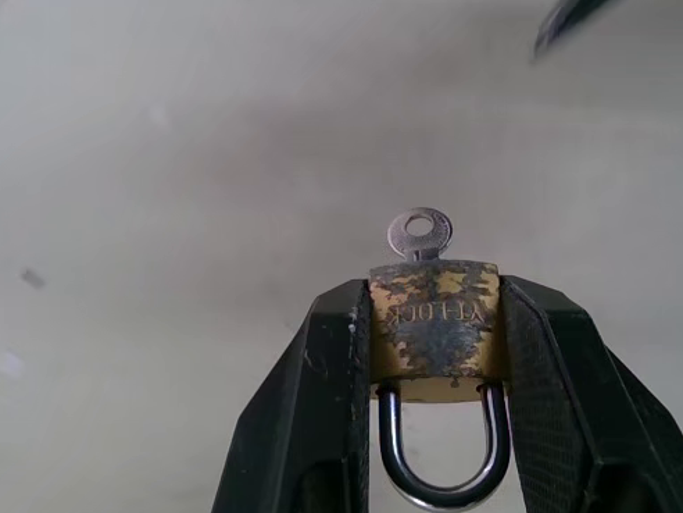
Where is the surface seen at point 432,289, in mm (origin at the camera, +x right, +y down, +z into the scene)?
(16, 6, 94)

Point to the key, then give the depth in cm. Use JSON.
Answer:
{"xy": [419, 234], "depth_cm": 10.8}

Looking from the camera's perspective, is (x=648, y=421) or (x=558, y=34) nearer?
(x=648, y=421)

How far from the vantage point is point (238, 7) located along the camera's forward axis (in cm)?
21.0

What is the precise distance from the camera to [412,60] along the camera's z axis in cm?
18.9

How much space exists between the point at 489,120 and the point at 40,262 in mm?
136

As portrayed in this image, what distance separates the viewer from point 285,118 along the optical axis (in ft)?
0.58

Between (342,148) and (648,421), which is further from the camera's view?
(342,148)

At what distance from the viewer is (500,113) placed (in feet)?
0.56

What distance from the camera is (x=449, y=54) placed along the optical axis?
19.0 cm

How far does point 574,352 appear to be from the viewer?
69 millimetres

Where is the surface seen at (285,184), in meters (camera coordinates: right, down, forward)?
(-0.016, -0.021, 0.161)

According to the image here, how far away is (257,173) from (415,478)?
0.11 metres

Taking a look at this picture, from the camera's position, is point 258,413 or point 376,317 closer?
point 258,413

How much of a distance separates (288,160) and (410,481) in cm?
10.9

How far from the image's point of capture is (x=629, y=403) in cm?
6.3

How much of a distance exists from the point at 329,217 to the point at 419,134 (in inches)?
1.66

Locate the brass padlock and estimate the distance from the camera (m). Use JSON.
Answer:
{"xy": [435, 321], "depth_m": 0.091}

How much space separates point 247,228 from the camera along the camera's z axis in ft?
0.50
